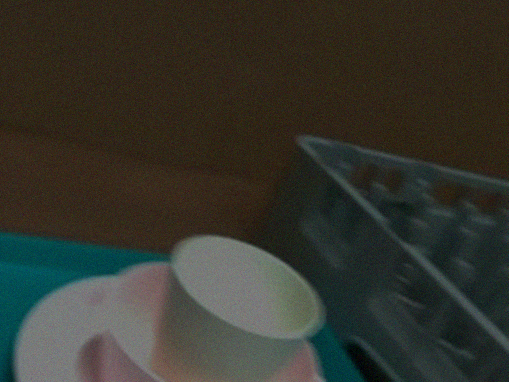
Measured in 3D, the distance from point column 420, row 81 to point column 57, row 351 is 52.2 cm.
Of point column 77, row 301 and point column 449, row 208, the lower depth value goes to point column 77, row 301.
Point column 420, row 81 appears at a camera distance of 74.1 cm.
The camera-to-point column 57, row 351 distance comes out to 34.8 cm.
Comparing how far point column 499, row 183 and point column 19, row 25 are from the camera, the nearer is point column 19, row 25.
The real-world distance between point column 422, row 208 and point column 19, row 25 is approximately 40.0 cm.
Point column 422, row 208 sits 65.4 cm from the camera.
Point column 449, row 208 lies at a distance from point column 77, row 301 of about 42.7 cm.
